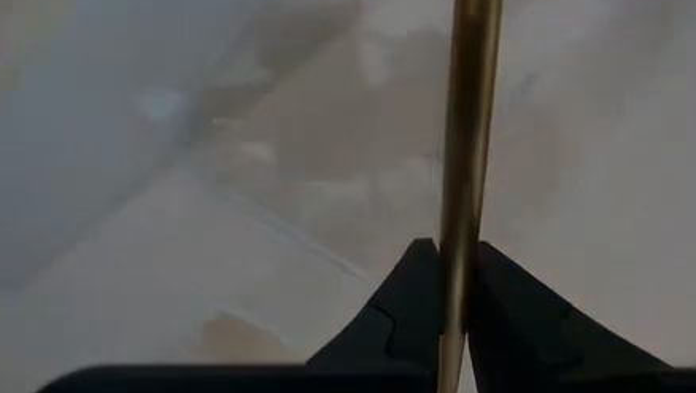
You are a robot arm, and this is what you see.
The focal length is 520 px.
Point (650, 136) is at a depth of 17.2 cm.
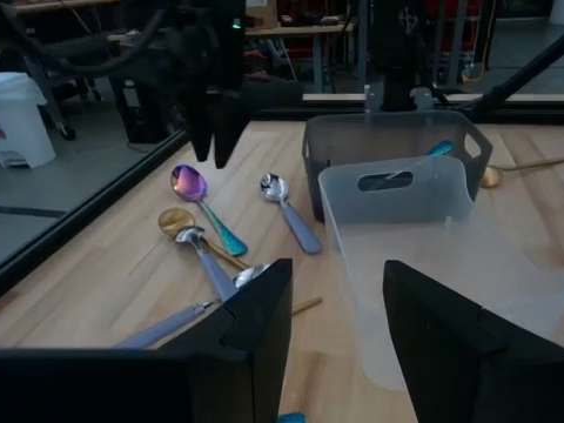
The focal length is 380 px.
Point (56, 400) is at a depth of 3.6 cm.
